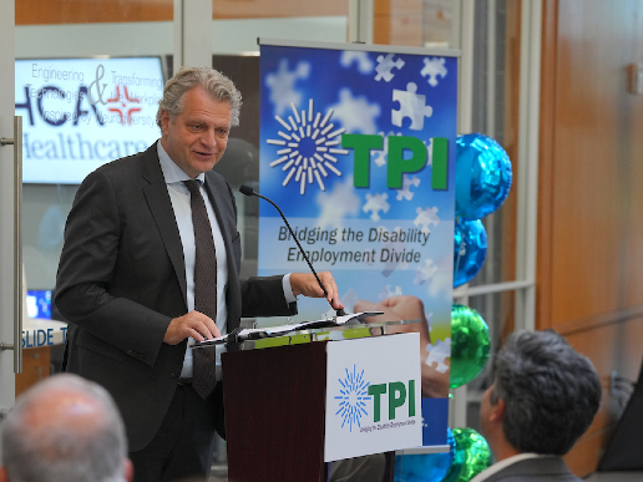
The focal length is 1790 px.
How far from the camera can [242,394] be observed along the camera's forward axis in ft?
12.3

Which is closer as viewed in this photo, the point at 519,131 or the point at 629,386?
the point at 519,131

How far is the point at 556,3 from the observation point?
10.4m

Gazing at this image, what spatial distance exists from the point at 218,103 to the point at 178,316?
0.55 meters

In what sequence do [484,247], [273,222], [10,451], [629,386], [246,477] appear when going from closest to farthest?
[10,451] → [246,477] → [273,222] → [484,247] → [629,386]

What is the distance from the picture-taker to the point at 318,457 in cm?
357

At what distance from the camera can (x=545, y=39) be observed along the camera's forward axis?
10.3m

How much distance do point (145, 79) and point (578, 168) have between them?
537cm

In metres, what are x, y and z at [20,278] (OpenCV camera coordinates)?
(-0.83, 0.10, 4.94)

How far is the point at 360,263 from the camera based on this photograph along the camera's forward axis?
657 cm

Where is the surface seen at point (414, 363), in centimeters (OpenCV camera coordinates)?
(20, 27, 394)

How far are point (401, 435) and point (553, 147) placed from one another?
22.1ft

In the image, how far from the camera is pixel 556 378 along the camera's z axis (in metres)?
4.10

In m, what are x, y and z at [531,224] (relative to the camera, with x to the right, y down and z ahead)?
(1.23, -0.09, 10.48)

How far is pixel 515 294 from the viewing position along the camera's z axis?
10.7 m

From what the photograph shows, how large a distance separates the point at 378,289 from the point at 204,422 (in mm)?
2383

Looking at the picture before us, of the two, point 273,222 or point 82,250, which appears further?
point 273,222

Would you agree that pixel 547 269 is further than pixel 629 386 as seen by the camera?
No

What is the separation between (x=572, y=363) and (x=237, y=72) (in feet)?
10.6

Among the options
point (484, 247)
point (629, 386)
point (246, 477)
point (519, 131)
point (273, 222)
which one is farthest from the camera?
point (629, 386)

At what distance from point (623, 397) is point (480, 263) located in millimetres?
4845

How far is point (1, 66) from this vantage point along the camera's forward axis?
206 inches

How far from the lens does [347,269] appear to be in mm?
6528
